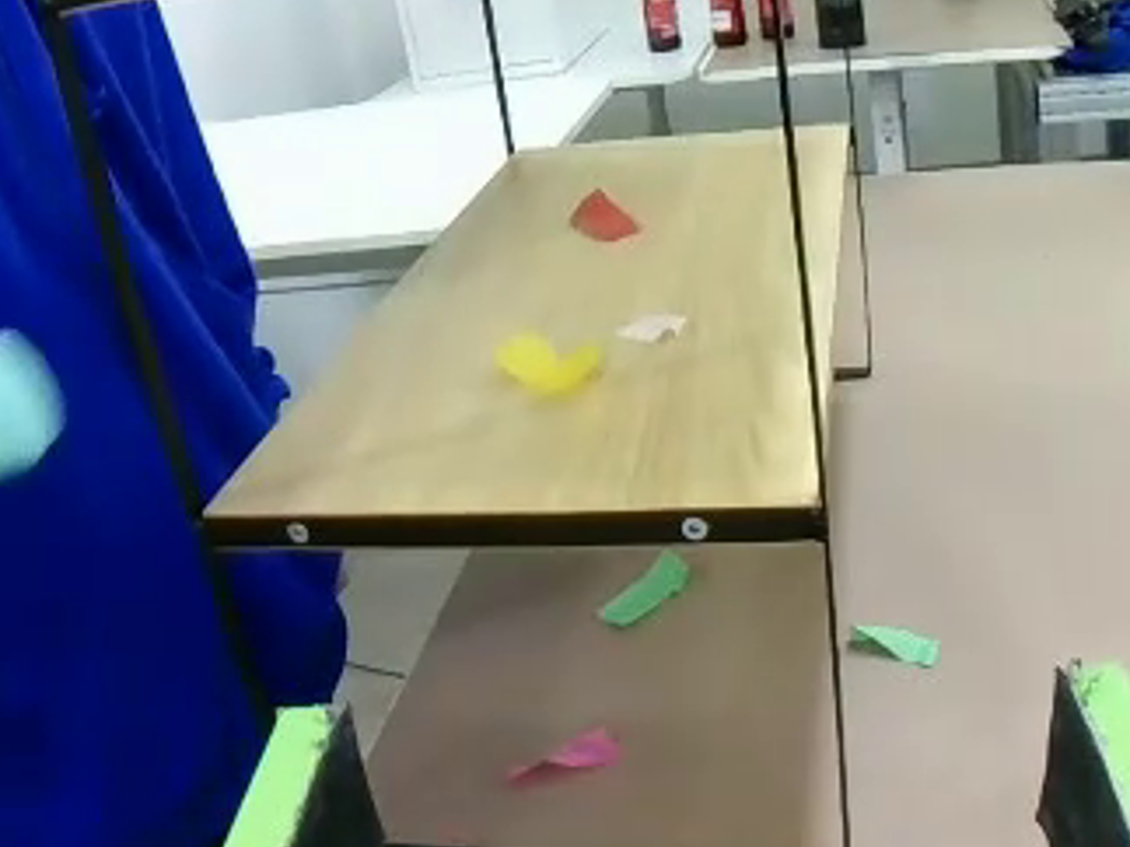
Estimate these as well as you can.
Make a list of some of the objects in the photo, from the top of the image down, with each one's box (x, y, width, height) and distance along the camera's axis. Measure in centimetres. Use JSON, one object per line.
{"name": "red paper scrap", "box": [570, 189, 70, 53], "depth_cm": 60.0}
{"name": "yellow paper scrap", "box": [497, 332, 105, 67], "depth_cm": 45.1}
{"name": "green paper scrap", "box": [598, 553, 95, 77], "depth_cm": 61.0}
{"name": "green paper scrap", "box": [850, 626, 91, 42], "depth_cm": 52.9}
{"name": "red paper scrap", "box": [507, 728, 116, 60], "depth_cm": 50.0}

